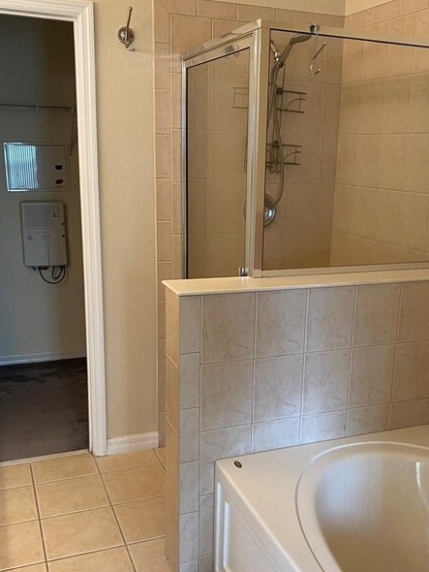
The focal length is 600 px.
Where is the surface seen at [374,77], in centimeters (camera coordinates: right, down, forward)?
(68, -89, 255)

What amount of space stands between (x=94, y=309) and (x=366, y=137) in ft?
5.00

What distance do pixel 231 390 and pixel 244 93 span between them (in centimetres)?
112

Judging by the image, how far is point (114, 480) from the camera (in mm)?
2854

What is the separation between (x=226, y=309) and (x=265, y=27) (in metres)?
0.99

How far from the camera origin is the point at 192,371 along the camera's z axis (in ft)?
6.56

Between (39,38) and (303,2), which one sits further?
(39,38)

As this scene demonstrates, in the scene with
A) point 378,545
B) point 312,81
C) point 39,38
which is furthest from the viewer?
point 39,38

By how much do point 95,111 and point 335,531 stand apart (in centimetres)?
202

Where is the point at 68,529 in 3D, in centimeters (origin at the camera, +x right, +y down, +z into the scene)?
(-61, 101, 247)

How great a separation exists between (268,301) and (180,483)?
0.71 meters

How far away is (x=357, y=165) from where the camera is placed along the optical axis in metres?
2.81

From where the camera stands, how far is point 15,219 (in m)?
4.15

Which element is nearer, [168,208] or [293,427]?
[293,427]

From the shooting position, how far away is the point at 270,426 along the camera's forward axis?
83.8 inches

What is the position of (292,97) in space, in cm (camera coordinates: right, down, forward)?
(32, -78, 247)

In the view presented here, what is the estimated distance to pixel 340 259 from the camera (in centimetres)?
254

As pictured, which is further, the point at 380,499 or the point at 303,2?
the point at 303,2

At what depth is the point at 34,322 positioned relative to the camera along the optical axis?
4340 mm

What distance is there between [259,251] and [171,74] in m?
1.10

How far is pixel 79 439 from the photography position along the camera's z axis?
3242 millimetres

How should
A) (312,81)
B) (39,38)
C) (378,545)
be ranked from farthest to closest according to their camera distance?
1. (39,38)
2. (312,81)
3. (378,545)

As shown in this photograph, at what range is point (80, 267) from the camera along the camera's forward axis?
14.3ft
